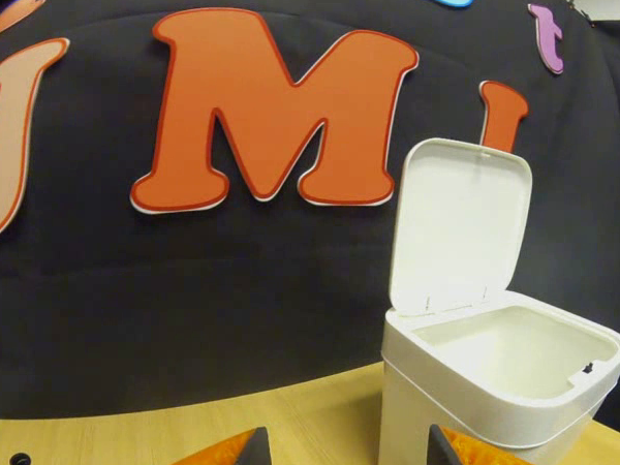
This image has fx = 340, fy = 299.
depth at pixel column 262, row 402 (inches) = 19.2
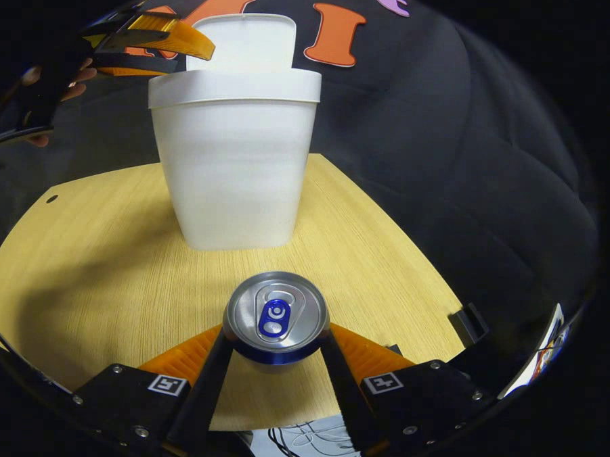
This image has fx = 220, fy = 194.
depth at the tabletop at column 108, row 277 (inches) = 8.2
